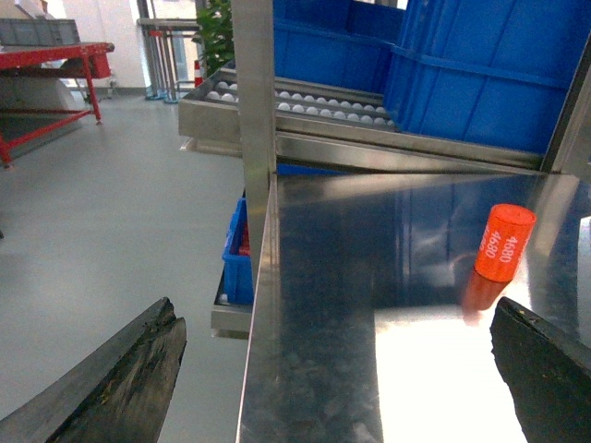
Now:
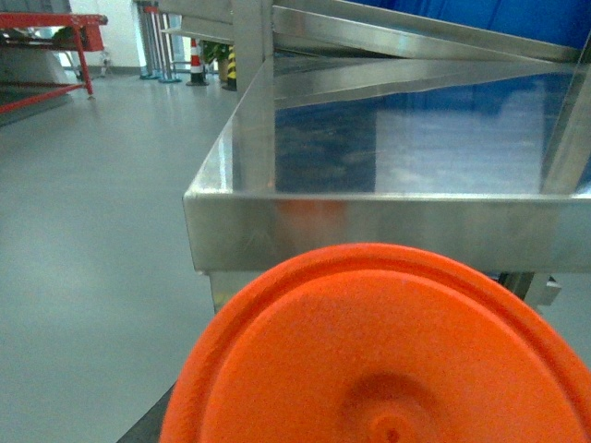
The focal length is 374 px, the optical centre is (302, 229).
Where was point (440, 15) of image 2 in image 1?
[421, 127]
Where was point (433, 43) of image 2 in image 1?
[414, 159]
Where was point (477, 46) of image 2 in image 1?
[453, 159]
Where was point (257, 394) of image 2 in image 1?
out of view
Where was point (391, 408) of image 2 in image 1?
out of view
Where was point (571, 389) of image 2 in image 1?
out of view
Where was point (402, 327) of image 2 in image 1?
out of view
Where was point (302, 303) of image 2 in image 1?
out of view
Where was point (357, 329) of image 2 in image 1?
out of view
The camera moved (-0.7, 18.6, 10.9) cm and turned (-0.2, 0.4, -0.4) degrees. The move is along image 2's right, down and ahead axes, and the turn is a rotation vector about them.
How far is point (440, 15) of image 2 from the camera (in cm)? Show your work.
Same point in image 1: (421, 127)
Lens distortion: small
Corrected for the turn = (421, 127) rotated by (0.2, -0.4, 0.4) degrees = (419, 127)
Disparity in y = 127 − 15 = 112 px
Pixels from centre = 127 − 229 = -102 px
Depth = (focal length × move down − pixels from centre × move ahead) ÷ disparity = (374 × 18.6 − (-102) × 10.9) ÷ 112 = (6956.4 − (-1111.8)) ÷ 112 = 8068.2 ÷ 112 = 72.0 cm
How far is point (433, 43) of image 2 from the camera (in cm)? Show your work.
Same point in image 1: (414, 159)
Lens distortion: small
Corrected for the turn = (414, 159) rotated by (0.2, -0.4, 0.4) degrees = (412, 159)
Disparity in y = 159 − 43 = 116 px
Pixels from centre = 159 − 229 = -70 px
Depth = (focal length × move down − pixels from centre × move ahead) ÷ disparity = (374 × 18.6 − (-70) × 10.9) ÷ 116 = (6956.4 − (-763)) ÷ 116 = 7719.4 ÷ 116 = 66.5 cm
